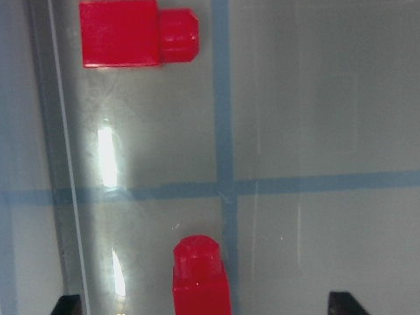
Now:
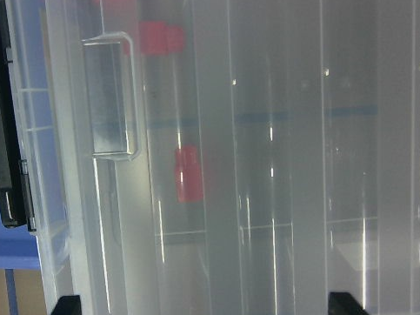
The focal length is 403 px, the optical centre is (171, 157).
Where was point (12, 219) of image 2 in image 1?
out of view
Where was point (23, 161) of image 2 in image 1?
out of view
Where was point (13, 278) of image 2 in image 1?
out of view
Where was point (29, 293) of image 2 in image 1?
out of view
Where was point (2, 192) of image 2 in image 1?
out of view
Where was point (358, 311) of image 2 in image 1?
on the gripper
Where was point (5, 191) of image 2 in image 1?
out of view
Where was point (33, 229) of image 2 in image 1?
out of view
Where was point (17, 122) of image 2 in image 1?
out of view
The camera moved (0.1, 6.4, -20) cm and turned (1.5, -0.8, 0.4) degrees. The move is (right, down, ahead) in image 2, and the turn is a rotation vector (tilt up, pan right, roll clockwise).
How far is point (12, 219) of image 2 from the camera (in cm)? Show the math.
Same point in image 1: out of view, so can't triangulate
Depth ≈ 30.7 cm
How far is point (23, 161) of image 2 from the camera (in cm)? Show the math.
Same point in image 1: out of view, so can't triangulate
Depth ≈ 29.1 cm
